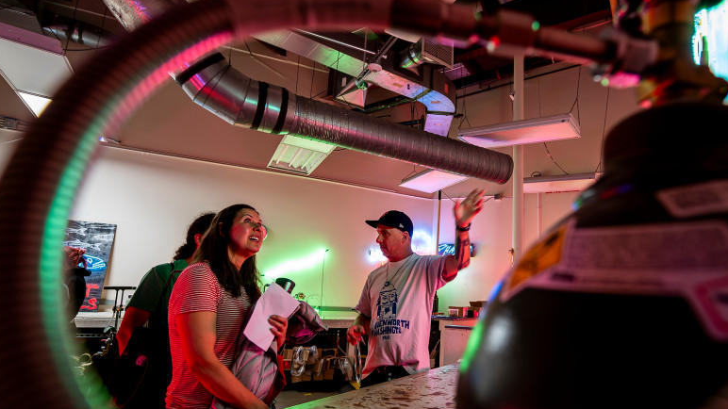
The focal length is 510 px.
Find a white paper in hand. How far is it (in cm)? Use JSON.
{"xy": [266, 309], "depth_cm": 161.7}
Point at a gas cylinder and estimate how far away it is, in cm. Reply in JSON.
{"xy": [631, 304], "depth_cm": 34.1}
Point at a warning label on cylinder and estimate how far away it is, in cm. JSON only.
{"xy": [661, 271], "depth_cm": 34.1}
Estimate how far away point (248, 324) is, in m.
1.577
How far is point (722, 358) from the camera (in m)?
0.315
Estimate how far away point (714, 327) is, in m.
0.320
